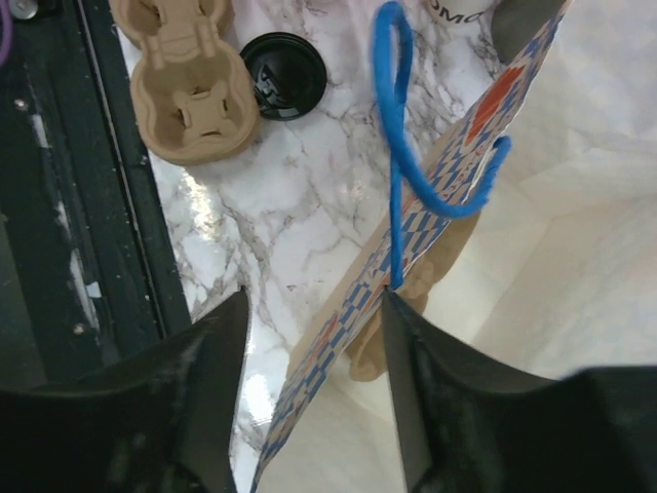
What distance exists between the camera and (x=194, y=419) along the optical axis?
0.090 meters

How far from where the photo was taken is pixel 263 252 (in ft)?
1.381

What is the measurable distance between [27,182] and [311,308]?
324mm

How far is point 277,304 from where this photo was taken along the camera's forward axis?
421 millimetres

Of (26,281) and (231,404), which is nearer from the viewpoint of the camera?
(231,404)

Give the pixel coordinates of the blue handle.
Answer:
(395, 134)

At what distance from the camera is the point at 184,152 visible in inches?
14.14

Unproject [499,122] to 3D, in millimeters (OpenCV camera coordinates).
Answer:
(74, -55, 175)

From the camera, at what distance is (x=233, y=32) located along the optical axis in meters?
0.423

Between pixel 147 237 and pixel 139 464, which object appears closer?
pixel 139 464

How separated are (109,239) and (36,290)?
9.0 centimetres

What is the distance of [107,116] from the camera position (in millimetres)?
421

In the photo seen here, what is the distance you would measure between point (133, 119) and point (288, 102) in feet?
0.543

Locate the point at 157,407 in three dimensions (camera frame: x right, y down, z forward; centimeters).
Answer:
(-3.1, 2.8, 7.1)

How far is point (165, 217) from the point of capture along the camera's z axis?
419 mm

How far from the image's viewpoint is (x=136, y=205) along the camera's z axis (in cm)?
42.1

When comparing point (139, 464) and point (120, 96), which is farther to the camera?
point (120, 96)

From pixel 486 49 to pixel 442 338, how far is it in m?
0.431
